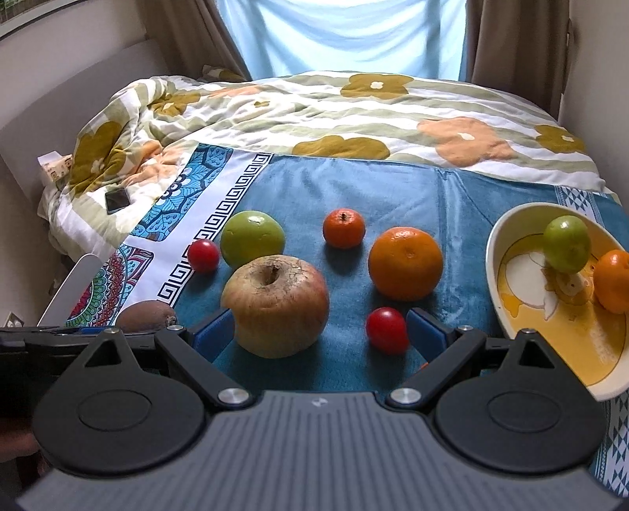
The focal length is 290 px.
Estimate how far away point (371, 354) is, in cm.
19.6
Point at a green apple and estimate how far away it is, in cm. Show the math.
Position in the image: (252, 238)
Edge pixels: (220, 246), (280, 225)
Size in the image = √((280 − 220)² + (246 − 225)²) = 64 px
Real size ≈ 5.5 cm
Depth = focal length × real size / size in the image = 290 × 5.5 / 64 = 24.9 cm
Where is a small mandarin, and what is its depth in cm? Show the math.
Position in the image: (344, 228)
Edge pixels: (322, 228), (365, 228)
Size in the image = 365 − 322 = 43 px
Real size ≈ 3.8 cm
Depth = focal length × real size / size in the image = 290 × 3.8 / 43 = 25.6 cm
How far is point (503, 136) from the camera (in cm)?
71.8
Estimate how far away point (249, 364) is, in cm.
20.1
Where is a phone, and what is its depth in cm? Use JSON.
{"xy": [117, 199], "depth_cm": 73.0}
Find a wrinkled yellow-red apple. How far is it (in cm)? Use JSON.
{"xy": [274, 304], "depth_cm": 16.9}
